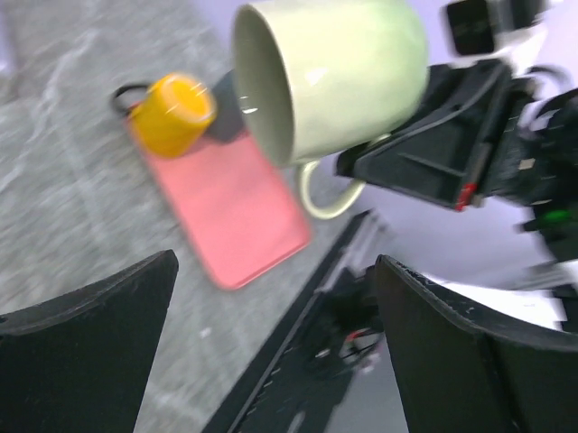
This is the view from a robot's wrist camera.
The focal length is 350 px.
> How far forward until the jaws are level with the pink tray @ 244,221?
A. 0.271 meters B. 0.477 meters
A
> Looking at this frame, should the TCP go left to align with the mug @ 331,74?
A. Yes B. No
B
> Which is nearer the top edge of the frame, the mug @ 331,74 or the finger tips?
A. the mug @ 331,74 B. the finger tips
A
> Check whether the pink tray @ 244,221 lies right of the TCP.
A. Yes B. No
B
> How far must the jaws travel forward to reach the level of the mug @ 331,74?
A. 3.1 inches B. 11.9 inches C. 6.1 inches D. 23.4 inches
A
